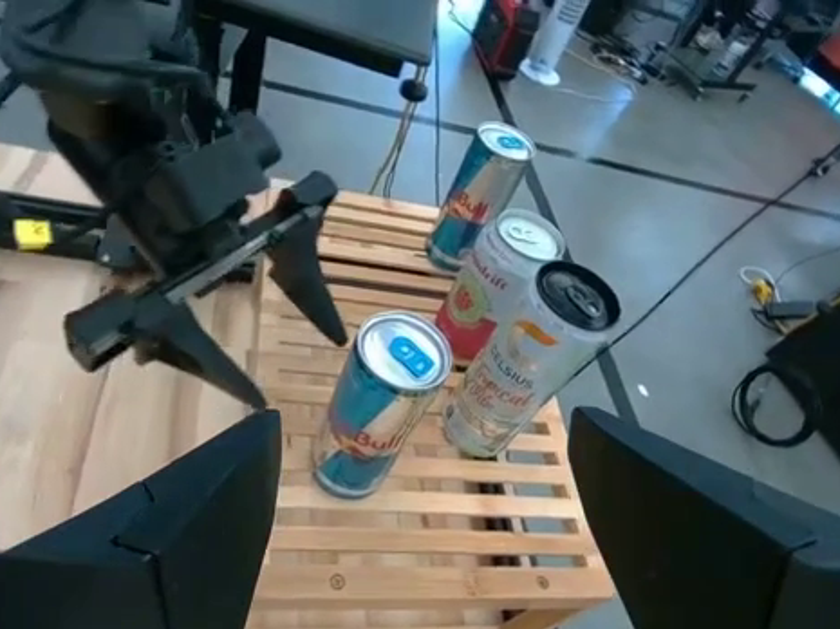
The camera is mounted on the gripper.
Q: If we only count the gripper's forward direction, how far is the white can @ [548, 340] from the fingertips (cm)? Round it.
A: roughly 22 centimetres
Q: Given the gripper's current pointing direction, how far ahead of the fingertips is the red can @ [519, 243] (cm)? Round it.
A: roughly 32 centimetres
Q: Lateral offset, tool tip to the white can @ [548, 340] (cm)? Round it.
A: right 9 centimetres
Q: Tell me the sideways offset of the red can @ [519, 243] relative to the end effector. Give it in cm. Round it.
A: right 9 centimetres
